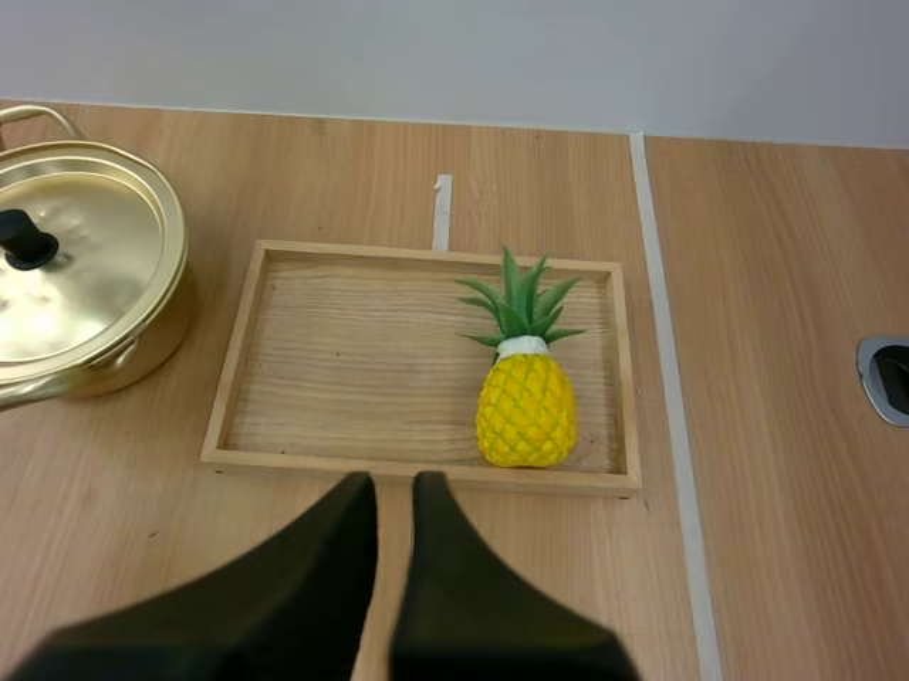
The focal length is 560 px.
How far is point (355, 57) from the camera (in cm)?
42.0
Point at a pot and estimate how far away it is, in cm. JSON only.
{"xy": [78, 271], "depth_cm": 31.4}
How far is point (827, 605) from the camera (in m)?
0.321
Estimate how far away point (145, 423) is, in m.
0.355
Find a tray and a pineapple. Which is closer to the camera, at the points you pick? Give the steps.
Tray: pixel (357, 369), depth ≈ 36.6 cm
Pineapple: pixel (526, 409), depth ≈ 29.8 cm
Compare the depths: 29.8 < 36.6
Closer: pineapple
